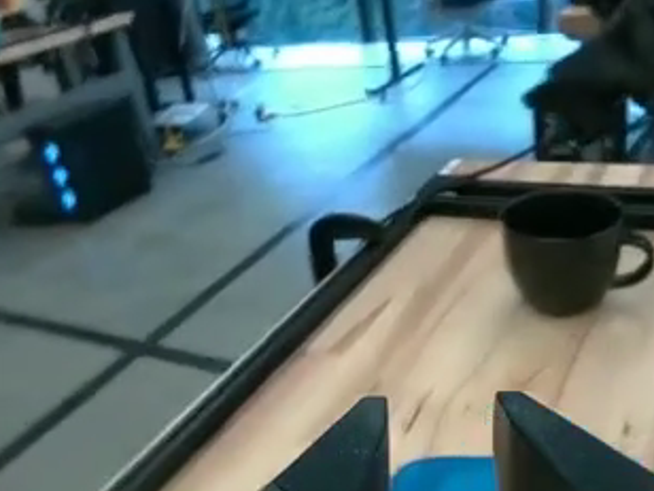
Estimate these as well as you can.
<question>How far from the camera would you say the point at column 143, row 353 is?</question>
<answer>approx. 239.0 centimeters</answer>
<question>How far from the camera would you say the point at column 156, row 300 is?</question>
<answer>approx. 275.1 centimeters</answer>
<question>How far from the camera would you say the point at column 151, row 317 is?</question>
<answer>approx. 262.7 centimeters</answer>
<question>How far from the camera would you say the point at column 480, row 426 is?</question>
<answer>approx. 50.8 centimeters</answer>
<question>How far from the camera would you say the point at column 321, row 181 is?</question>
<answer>approx. 365.0 centimeters</answer>
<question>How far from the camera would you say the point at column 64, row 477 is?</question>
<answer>approx. 187.0 centimeters</answer>
